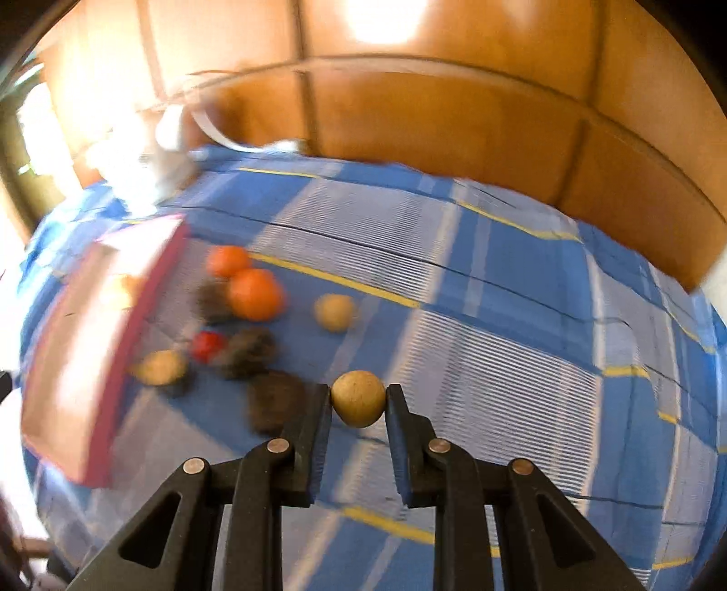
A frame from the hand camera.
Imagine someone sliding the small tan round fruit at (357,393) over to the cherry tomato at (208,343). Right or left, in the image? Left
To reach the cherry tomato at (208,343), which is stationary, would the small tan round fruit at (357,393) move closer to the camera or farther from the camera? Farther
Is the small tan round fruit at (357,393) under 0.9 centimeters across? Write 1 for yes and 0 for no. 0
